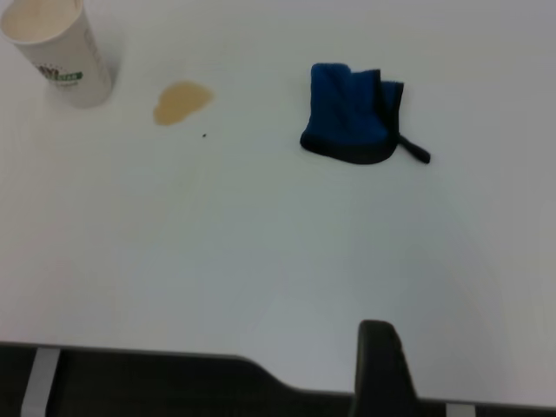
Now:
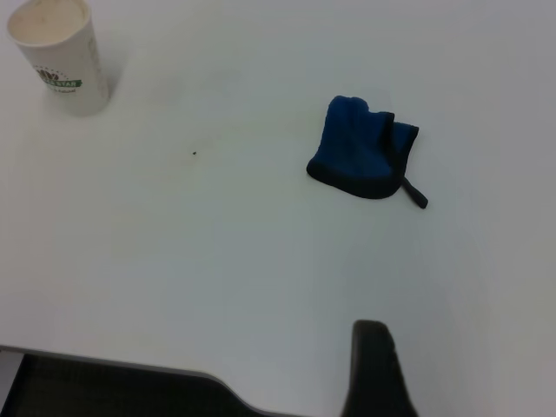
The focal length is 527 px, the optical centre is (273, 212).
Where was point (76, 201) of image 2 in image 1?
[92, 195]
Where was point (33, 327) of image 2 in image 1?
[64, 326]
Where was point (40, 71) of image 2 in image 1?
[39, 67]
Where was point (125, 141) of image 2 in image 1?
[134, 128]
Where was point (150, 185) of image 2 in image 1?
[164, 172]
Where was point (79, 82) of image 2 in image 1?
[80, 74]
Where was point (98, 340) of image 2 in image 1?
[129, 332]
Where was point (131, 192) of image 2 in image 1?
[146, 181]
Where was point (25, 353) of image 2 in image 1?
[62, 348]
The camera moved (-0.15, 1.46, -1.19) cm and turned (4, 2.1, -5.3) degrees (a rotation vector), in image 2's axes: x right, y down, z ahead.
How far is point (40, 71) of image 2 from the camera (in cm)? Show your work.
In image 1: (39, 67)
Lens distortion: small
Without the rotation = (39, 67) rotated by (-4, -2.1, 5.3) degrees = (33, 82)
Shift in y = 82 - 71 = 11 px
Pixels from centre = 82 - 212 = -130 px
Depth = (focal length × move down - pixels from centre × move ahead) / shift = (527 × 1.46 - (-130) × (-1.19)) / 11 = (769.42 - 154.7) / 11 = 614.72 / 11 = 55.9 cm
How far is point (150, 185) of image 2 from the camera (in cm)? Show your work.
In image 1: (164, 172)
Lens distortion: small
Without the rotation = (164, 172) rotated by (-4, -2.1, 5.3) degrees = (147, 198)
Shift in y = 198 - 185 = 13 px
Pixels from centre = 198 - 212 = -14 px
Depth = (focal length × move down - pixels from centre × move ahead) / shift = (527 × 1.46 - (-14) × (-1.19)) / 13 = (769.42 - 16.66) / 13 = 752.76 / 13 = 57.9 cm
